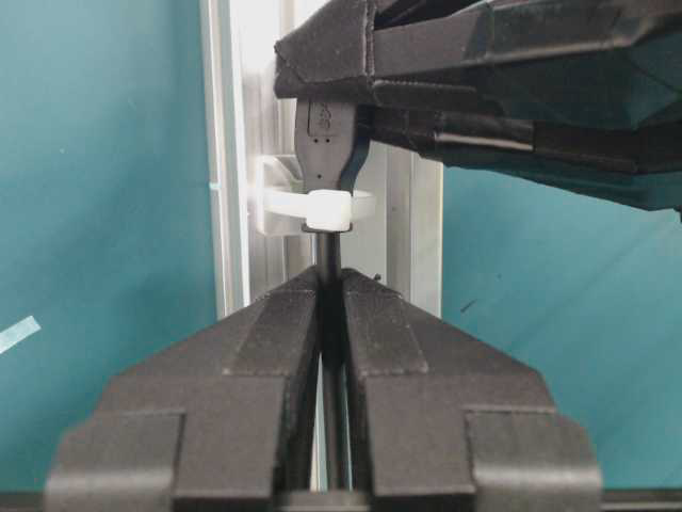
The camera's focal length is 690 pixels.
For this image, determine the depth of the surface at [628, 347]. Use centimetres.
28cm
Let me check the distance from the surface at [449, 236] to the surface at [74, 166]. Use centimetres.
12cm
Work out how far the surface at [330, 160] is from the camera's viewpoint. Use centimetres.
16cm
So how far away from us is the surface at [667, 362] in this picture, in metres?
0.29m
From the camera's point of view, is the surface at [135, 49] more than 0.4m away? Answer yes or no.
No
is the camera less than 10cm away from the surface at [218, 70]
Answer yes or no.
No
